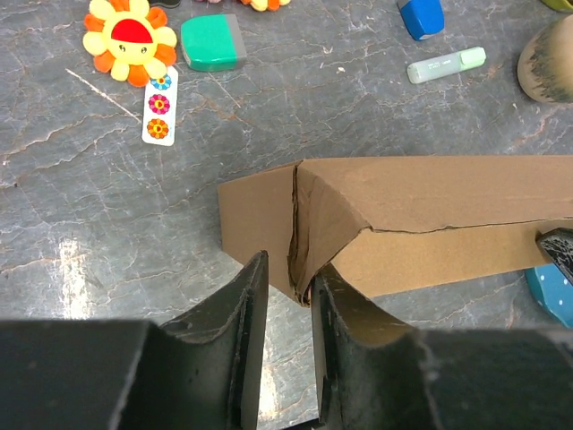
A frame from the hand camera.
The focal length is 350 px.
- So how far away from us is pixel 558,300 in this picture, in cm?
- 46.3 cm
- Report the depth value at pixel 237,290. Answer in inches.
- 4.0 in
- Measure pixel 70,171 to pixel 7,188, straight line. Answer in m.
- 0.043 m
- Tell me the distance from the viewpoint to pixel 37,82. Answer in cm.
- 27.0 cm
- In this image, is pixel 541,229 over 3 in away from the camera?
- yes
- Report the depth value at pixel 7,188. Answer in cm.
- 26.0 cm
